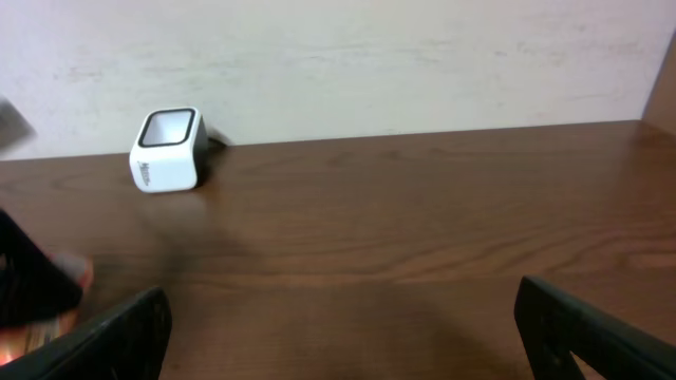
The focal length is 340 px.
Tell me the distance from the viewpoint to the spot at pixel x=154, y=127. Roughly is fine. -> Its depth is about 20in.
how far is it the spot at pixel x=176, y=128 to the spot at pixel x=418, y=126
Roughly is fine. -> I'd say 15in.
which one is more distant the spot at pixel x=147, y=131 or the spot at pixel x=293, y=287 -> Probably the spot at pixel x=147, y=131.
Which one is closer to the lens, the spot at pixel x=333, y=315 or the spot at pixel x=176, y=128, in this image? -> The spot at pixel x=333, y=315 is closer to the camera.
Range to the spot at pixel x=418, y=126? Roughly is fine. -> 23in, roughly.
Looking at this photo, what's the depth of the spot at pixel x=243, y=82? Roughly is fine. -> Its depth is about 22in.
